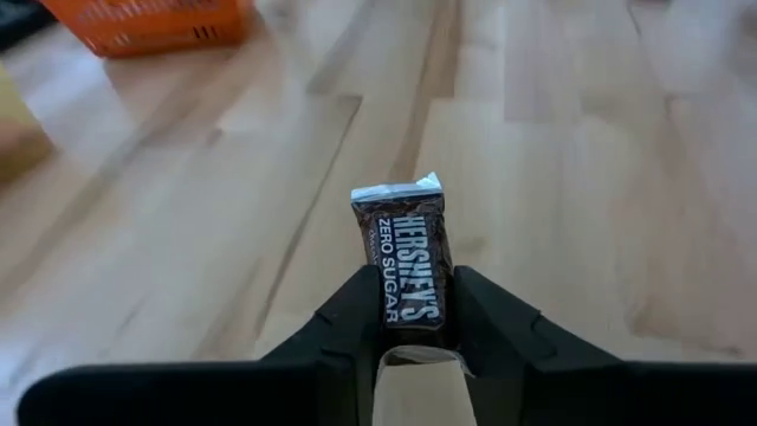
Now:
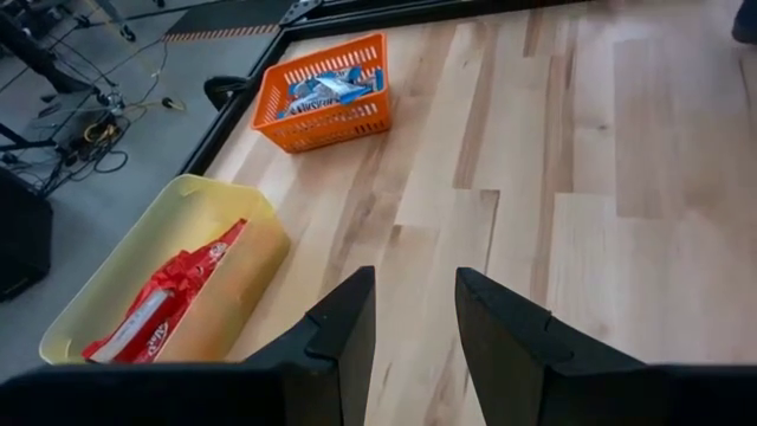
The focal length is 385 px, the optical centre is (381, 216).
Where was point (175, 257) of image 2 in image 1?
out of view
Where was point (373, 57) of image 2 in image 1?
out of view
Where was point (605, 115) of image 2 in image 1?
[494, 37]
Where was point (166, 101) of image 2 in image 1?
hidden
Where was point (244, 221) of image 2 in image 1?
out of view
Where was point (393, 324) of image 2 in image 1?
[168, 245]
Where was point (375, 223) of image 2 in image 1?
[188, 127]
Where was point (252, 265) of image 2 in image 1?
out of view
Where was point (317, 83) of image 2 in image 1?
out of view
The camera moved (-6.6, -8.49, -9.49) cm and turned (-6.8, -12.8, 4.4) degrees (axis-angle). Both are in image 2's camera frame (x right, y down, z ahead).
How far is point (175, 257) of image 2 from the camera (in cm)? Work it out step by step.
Same point in image 1: out of view, so can't triangulate
Depth ≈ 37.6 cm
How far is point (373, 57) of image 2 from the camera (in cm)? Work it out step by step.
Same point in image 1: out of view, so can't triangulate
Depth ≈ 44.6 cm
